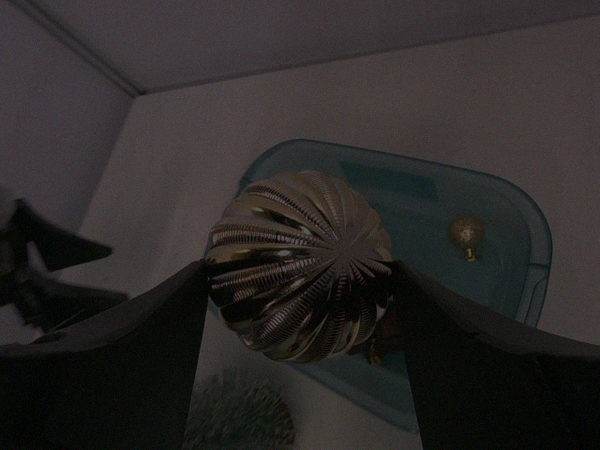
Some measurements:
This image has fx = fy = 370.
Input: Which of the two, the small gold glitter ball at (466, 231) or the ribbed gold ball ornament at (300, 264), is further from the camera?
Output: the small gold glitter ball
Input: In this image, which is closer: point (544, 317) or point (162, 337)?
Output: point (162, 337)
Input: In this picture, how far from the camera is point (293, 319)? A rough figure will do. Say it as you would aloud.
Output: twelve centimetres
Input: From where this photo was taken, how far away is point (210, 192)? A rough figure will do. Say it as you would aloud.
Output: sixty-four centimetres
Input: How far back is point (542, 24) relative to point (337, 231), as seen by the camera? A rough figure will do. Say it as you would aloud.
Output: thirty-five centimetres
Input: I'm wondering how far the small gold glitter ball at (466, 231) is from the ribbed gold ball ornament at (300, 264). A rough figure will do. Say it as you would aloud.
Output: thirty-two centimetres
